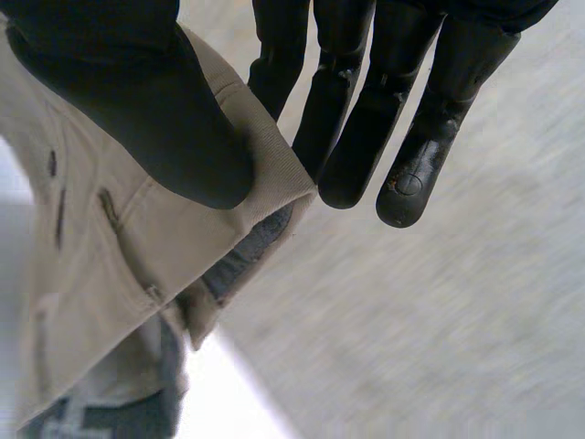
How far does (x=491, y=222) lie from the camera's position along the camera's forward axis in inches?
22.92

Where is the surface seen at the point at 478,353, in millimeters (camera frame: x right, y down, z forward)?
(300, 217, 565)

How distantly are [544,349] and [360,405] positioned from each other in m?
0.298

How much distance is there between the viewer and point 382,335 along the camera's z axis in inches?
23.51

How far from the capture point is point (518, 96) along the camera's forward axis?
59.4 centimetres

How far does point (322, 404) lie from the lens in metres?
0.604

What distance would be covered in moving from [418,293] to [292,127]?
14.32 inches

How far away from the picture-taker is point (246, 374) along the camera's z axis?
63.5 centimetres

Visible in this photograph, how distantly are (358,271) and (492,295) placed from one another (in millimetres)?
213

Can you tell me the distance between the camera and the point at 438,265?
0.591m

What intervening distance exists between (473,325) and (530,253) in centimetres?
14.5

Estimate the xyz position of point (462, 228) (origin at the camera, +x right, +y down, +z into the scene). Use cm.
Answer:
(28.4, 1.9, 59.0)

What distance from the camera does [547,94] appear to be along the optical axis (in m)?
0.585

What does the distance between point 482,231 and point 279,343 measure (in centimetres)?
38.9

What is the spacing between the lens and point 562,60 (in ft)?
1.922

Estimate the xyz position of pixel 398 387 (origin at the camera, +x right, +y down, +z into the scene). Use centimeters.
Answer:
(17.9, 27.9, 58.4)

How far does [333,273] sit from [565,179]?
1.313 ft

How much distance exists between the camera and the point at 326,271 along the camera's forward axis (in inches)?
24.66
